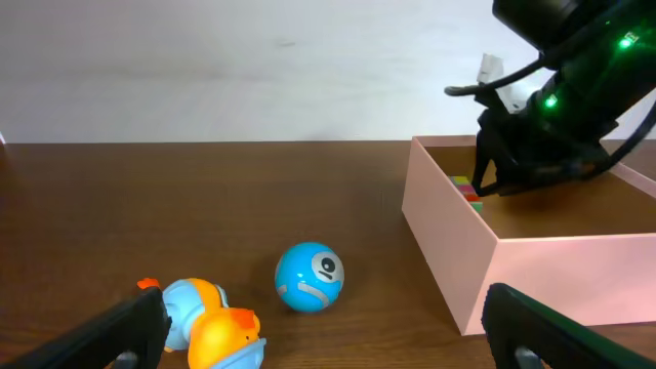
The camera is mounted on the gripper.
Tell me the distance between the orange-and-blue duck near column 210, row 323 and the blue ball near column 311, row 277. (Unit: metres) about 0.078 m
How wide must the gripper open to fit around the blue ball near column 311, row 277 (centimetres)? about 5.6 cm
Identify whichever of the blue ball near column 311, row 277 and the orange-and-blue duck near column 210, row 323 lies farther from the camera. the blue ball
